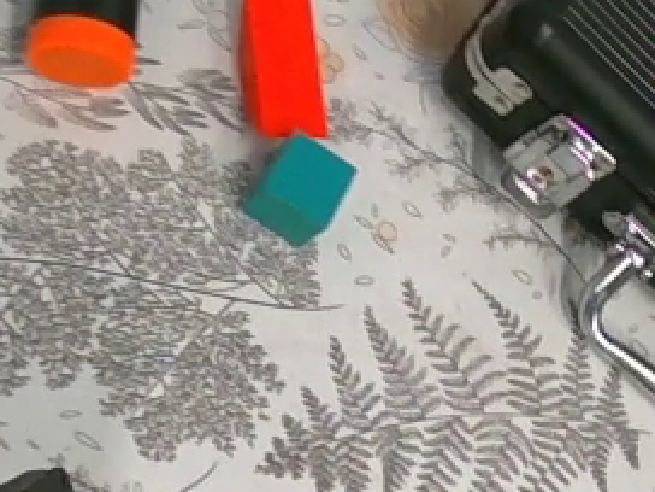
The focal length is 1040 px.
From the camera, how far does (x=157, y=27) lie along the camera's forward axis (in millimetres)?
369

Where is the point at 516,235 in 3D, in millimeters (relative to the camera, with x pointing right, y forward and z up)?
(74, 404, 4)

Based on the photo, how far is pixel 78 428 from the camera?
32.1 centimetres

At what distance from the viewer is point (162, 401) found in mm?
333

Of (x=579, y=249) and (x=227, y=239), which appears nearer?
(x=227, y=239)

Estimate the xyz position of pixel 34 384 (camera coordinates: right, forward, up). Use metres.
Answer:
(-0.089, 0.320, -0.043)

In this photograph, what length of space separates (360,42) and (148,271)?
0.123 m

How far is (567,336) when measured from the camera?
1.313ft

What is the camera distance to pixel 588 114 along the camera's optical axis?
0.357 metres

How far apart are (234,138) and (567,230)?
13.9 centimetres

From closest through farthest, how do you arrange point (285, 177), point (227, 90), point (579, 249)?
point (285, 177)
point (227, 90)
point (579, 249)

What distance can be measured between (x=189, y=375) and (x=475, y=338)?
11.0cm

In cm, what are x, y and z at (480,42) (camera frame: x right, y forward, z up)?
(5.4, 36.8, 7.0)

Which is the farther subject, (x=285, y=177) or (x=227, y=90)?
(x=227, y=90)

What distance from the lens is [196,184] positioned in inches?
14.09

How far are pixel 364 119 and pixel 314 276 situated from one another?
0.065 m

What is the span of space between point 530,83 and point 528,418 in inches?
4.83

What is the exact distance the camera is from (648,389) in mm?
404

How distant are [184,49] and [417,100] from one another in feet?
0.296

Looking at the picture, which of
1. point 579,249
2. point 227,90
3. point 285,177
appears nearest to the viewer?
point 285,177

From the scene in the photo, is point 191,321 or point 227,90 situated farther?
point 227,90

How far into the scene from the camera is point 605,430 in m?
0.396

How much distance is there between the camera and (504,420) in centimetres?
37.9
